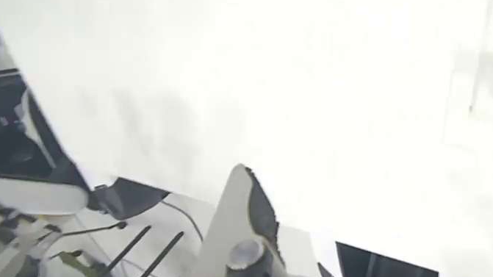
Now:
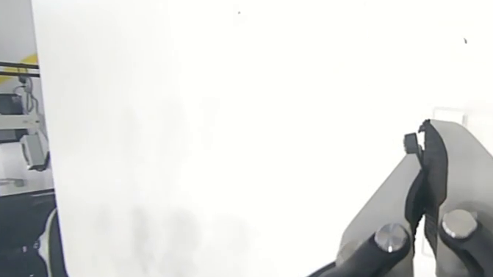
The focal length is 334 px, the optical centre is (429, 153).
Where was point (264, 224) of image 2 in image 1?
[263, 108]
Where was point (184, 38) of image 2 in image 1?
out of view
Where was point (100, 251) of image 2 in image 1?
[93, 134]
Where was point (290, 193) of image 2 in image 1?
[287, 75]
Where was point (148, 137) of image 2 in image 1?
[105, 7]
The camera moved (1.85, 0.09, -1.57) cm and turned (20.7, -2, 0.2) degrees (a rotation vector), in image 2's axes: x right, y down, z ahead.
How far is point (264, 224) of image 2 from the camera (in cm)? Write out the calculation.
Same point in image 1: (263, 108)
Lens distortion: small
Without the rotation = (263, 108) rotated by (-20.7, 2, -0.2) degrees = (275, 231)
Disparity in x = 275 - 264 = 11 px
Pixels from centre = 275 - 429 = -154 px
Depth = (focal length * move right - pixels from centre * move ahead) / disparity = (334 * 1.85 - (-154) * (-1.57)) / 11 = (617.9 - 241.78) / 11 = 376.12 / 11 = 34.2 cm
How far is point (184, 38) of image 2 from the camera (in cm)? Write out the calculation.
Same point in image 1: out of view, so can't triangulate
Depth ~ 36.5 cm
